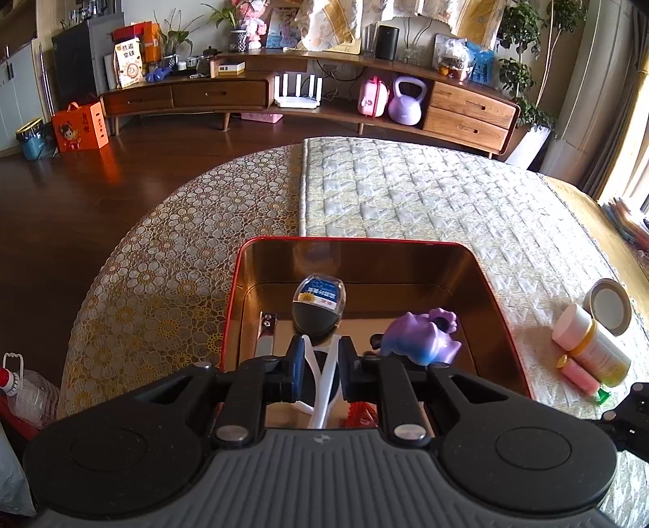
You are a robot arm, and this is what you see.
**Question:** So which is further, the spot at (217, 185) or the spot at (225, 74)? Answer in JSON.
**Answer:** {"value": "spot at (225, 74)"}

**Question:** What's the depth to the spot at (155, 125), in mm? No need to be exact. Answer in JSON.
**Answer:** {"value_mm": 1657}

**Question:** Which one is closer to the lens, the spot at (196, 139) or the spot at (439, 352), in this image? Answer in JSON.
**Answer:** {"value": "spot at (439, 352)"}

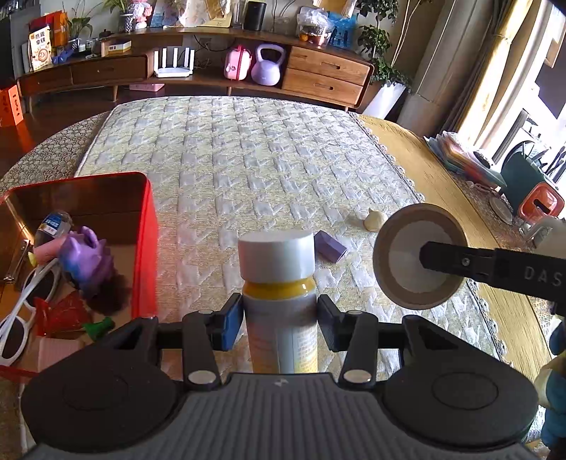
**Question:** So which is further, the spot at (391, 330) or the spot at (258, 300)? Answer in JSON.
**Answer:** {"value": "spot at (258, 300)"}

**Question:** What's the depth to the spot at (370, 201), in mm? No need to be exact. Answer in JSON.
**Answer:** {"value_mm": 356}

**Question:** Which one is closer to the lens, the spot at (403, 72) or the spot at (156, 34), in this image? Answer in JSON.
**Answer:** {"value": "spot at (156, 34)"}

